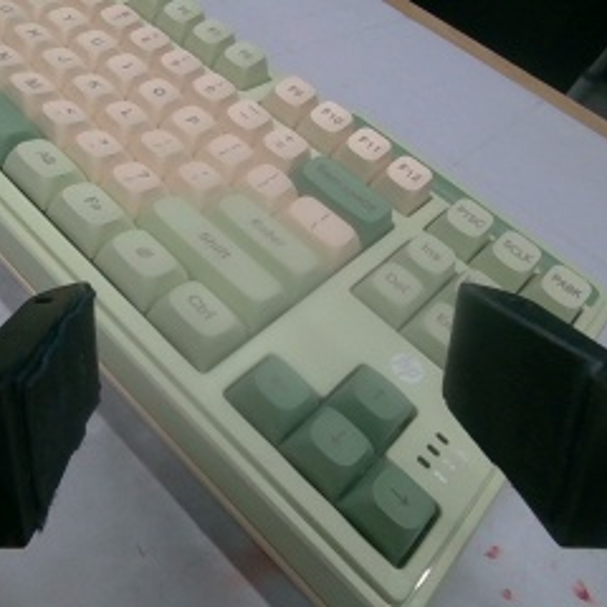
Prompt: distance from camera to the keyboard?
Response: Approx. 182 mm.

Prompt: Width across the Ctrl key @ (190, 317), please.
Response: Approx. 22 mm.

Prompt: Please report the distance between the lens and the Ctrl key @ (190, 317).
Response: Approx. 145 mm.

